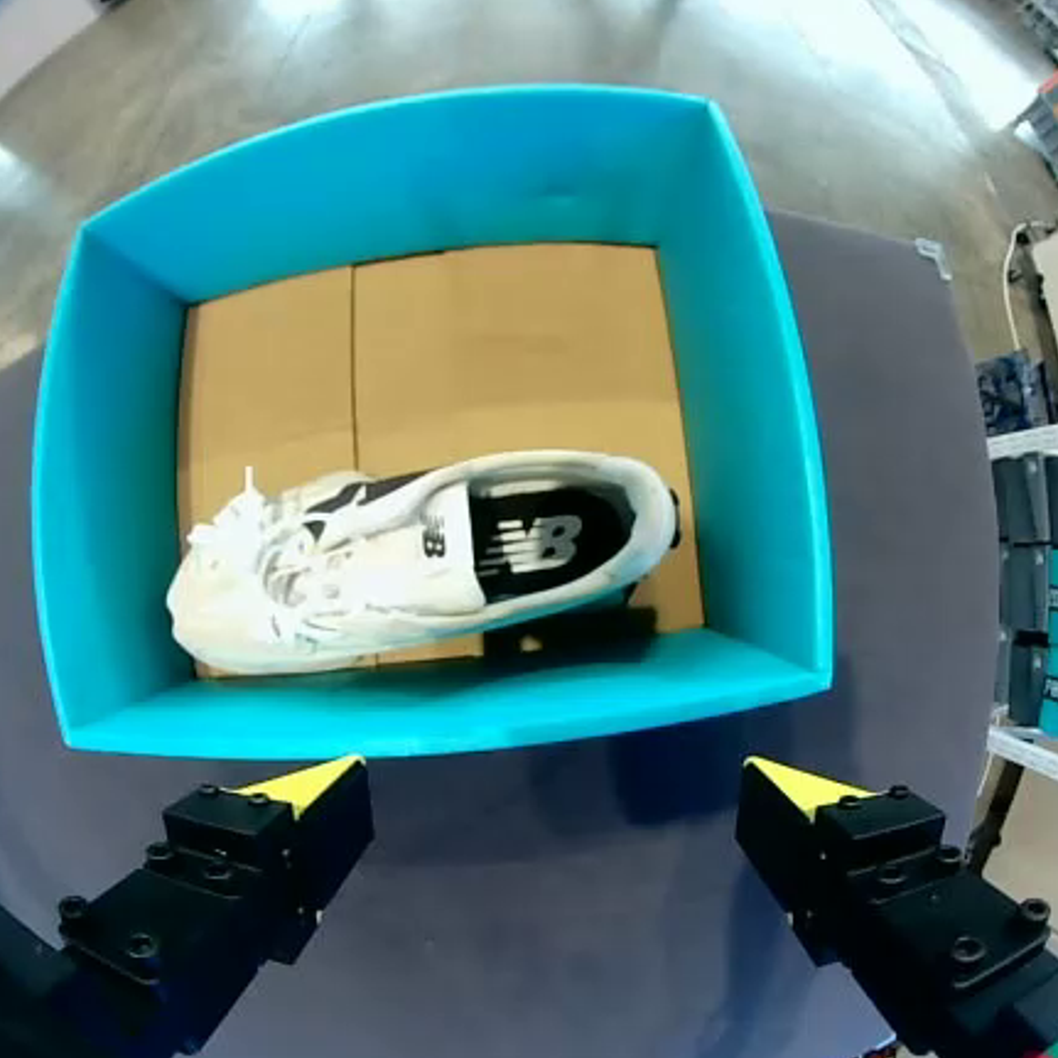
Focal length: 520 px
A grasp on the white sneaker @ (423, 553) requires a jaw opening of about 7.0 centimetres.
The range from the camera to the white sneaker @ (423, 553) is 20.8 centimetres.
